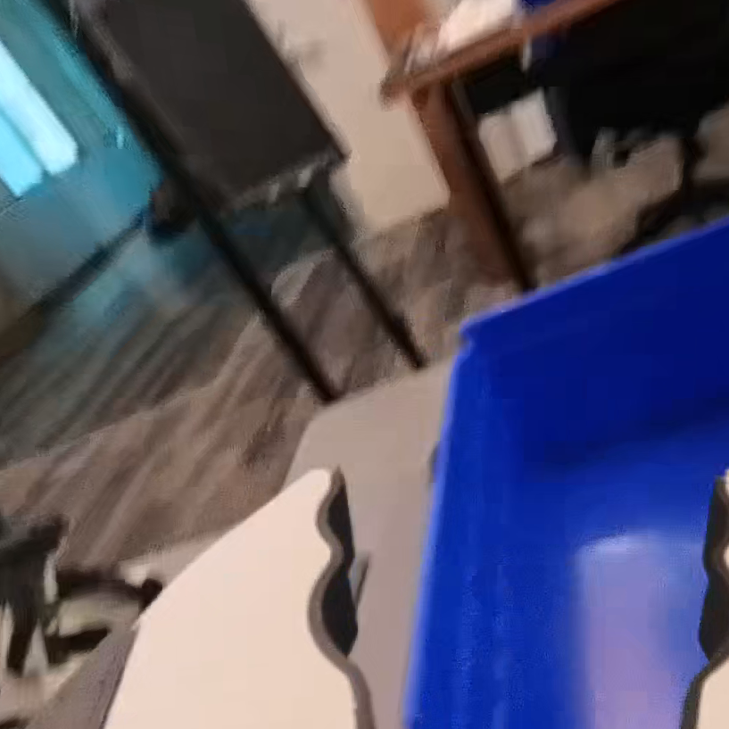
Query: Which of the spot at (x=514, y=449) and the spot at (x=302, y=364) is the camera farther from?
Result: spot at (x=302, y=364)
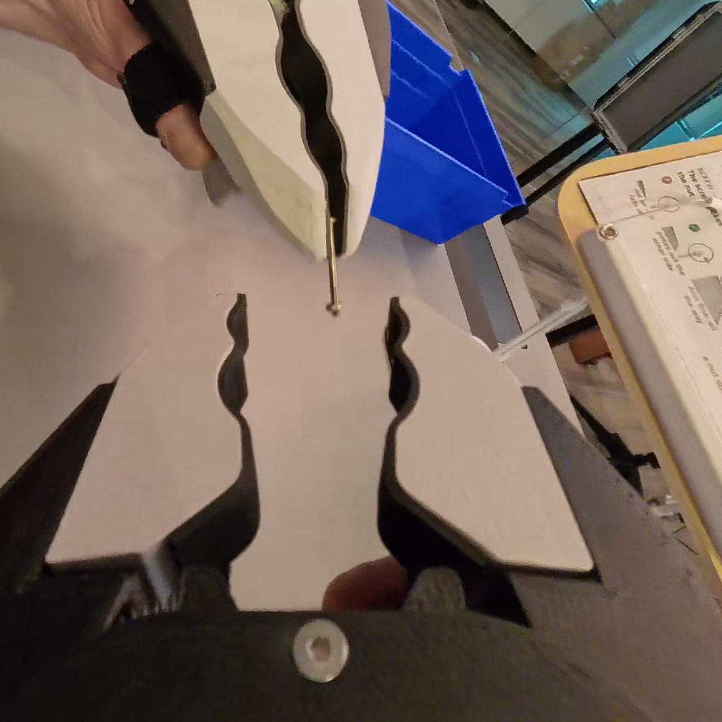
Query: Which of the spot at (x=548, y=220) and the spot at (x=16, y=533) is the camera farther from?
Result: spot at (x=548, y=220)
